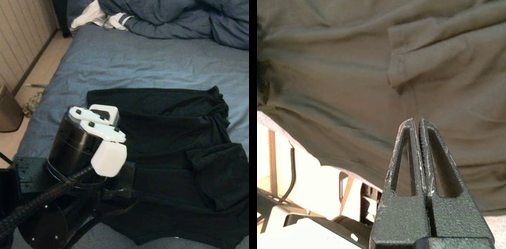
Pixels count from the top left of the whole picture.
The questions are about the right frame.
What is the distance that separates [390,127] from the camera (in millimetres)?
275

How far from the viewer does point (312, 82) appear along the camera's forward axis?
0.328 m

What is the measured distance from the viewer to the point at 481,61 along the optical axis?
7.44 inches

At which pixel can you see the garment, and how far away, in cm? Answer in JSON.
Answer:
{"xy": [453, 69], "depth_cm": 20.7}

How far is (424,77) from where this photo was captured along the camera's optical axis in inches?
8.77

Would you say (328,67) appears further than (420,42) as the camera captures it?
Yes

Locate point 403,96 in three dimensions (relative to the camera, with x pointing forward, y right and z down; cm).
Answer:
(25.0, 2.3, -3.1)

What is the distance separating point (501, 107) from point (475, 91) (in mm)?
31

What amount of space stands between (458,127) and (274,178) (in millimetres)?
1632

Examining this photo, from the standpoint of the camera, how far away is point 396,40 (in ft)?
0.757

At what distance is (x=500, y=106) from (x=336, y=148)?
9.38 inches

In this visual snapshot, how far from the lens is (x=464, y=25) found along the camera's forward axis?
19.0 cm

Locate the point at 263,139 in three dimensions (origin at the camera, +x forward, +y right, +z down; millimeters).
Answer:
(1496, -768, 97)

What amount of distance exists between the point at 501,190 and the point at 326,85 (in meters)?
0.252

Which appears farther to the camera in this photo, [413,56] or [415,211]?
[413,56]

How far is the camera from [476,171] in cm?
22.1

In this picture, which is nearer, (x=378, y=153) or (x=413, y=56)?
(x=413, y=56)

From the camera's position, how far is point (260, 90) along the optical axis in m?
0.375
